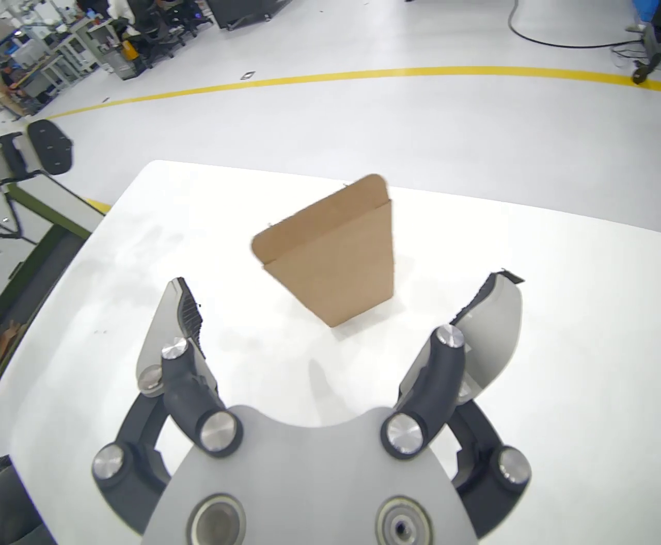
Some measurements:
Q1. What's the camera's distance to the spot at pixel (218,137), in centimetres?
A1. Approximately 159.3 cm

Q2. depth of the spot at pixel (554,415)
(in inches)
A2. Approximately 7.2 in

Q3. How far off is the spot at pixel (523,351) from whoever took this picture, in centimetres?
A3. Approximately 21.0 cm

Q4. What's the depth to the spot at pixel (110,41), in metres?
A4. Approximately 2.242 m

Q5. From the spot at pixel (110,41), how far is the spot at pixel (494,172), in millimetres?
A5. Approximately 3668 mm

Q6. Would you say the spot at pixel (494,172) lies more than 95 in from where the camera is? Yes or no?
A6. No

